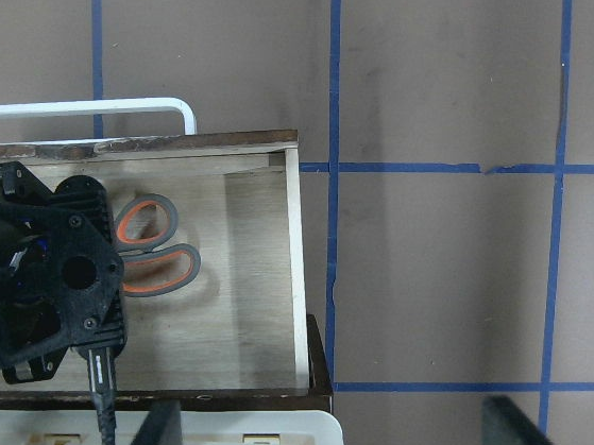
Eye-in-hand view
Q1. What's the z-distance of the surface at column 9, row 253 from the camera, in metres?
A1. Somewhere near 0.212m.

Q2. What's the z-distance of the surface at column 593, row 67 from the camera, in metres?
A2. Somewhere near 0.513m.

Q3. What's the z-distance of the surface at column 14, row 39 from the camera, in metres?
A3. Somewhere near 0.499m.

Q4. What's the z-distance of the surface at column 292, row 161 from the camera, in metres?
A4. Somewhere near 0.356m.

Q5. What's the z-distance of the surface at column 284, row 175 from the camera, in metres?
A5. Somewhere near 0.388m.

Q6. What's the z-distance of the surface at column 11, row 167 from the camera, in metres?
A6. Somewhere near 0.241m.

